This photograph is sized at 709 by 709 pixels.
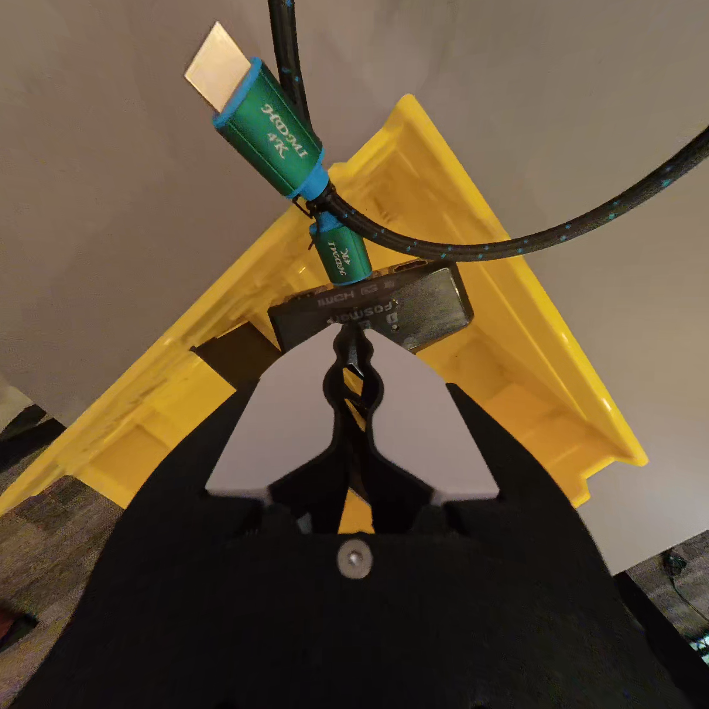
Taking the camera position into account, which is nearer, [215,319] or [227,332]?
[215,319]

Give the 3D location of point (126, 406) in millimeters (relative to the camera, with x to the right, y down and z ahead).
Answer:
(-137, 31, 178)

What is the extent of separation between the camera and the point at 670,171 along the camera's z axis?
9.2cm

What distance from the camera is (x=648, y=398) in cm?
26.4

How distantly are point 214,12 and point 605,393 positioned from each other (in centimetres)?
29.6

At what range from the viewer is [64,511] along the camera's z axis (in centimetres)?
115.3

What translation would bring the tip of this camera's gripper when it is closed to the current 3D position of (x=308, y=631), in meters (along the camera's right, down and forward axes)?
(-0.007, 0.049, -0.102)

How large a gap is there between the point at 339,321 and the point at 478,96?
6.94 inches

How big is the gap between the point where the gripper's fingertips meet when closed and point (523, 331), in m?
0.092

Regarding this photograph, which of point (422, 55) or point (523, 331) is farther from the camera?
point (422, 55)

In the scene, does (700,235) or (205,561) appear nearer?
(205,561)

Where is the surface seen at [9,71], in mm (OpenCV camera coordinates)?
(-202, -165, 174)

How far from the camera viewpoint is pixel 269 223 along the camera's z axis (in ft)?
0.677

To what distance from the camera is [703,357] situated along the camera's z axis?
0.254 meters

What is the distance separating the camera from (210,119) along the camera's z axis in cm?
18.6

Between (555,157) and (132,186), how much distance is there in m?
0.283

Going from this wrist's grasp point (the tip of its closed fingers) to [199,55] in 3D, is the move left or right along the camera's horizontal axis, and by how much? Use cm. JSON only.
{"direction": "left", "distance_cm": 4.2}

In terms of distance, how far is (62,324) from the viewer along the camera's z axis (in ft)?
0.726

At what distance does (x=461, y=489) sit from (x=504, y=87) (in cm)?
24.3

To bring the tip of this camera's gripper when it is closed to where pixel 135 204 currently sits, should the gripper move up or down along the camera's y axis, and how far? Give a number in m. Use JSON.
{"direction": "up", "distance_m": 0.090}

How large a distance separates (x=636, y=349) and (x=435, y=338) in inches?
8.86

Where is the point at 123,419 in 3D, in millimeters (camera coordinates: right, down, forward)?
(-165, 47, 213)

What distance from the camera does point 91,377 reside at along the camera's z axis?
0.773ft

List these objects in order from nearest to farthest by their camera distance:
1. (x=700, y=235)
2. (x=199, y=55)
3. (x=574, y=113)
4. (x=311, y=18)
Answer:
(x=199, y=55) < (x=311, y=18) < (x=574, y=113) < (x=700, y=235)

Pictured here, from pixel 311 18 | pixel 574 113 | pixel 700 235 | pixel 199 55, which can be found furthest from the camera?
pixel 700 235

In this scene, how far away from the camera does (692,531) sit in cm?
32.0

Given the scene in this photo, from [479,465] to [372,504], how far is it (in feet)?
0.563
